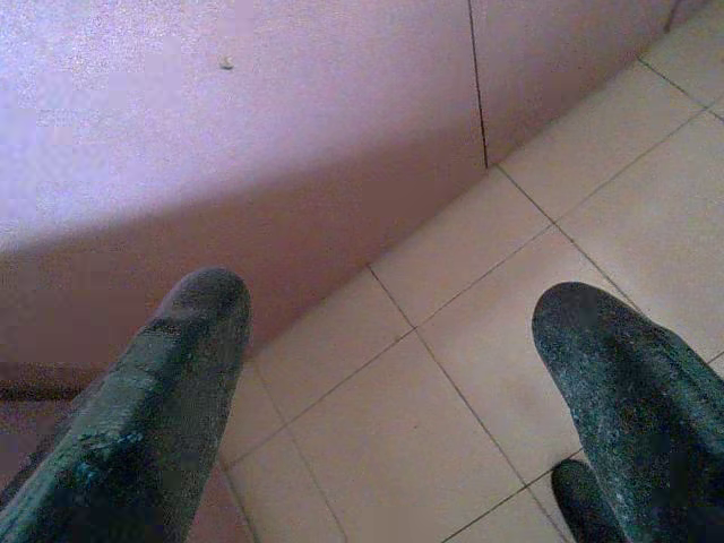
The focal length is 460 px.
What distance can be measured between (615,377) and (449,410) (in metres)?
0.70

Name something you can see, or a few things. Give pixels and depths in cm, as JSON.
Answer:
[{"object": "red cabinet door", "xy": [226, 136], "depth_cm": 41.2}]

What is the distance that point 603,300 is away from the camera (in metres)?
0.09

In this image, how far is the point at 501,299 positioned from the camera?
2.458 feet

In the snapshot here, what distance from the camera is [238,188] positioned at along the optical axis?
476 mm

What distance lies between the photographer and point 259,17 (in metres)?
0.34

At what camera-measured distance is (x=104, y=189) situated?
1.269 ft

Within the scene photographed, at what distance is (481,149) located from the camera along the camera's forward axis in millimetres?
732

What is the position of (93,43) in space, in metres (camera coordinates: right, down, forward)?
(-0.177, -0.148, 0.293)

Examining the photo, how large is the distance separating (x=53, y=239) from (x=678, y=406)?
46.5 centimetres

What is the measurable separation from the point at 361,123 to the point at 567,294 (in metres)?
0.45

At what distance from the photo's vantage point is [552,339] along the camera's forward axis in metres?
0.09

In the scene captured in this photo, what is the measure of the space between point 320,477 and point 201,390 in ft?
2.59

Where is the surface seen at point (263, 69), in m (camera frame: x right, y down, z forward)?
(-0.085, -0.168, 0.377)

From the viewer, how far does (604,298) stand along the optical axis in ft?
0.28

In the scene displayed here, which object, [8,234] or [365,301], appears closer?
[8,234]
